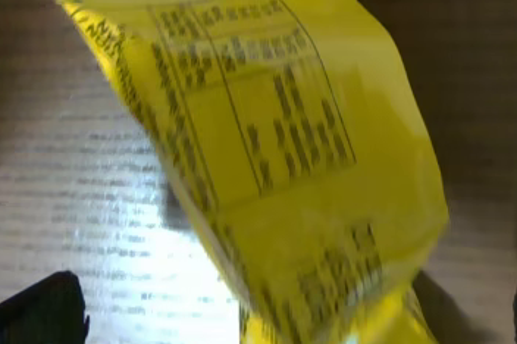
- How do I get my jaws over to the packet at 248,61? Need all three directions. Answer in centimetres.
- Should be 1 cm to the left, 5 cm up and 0 cm back.
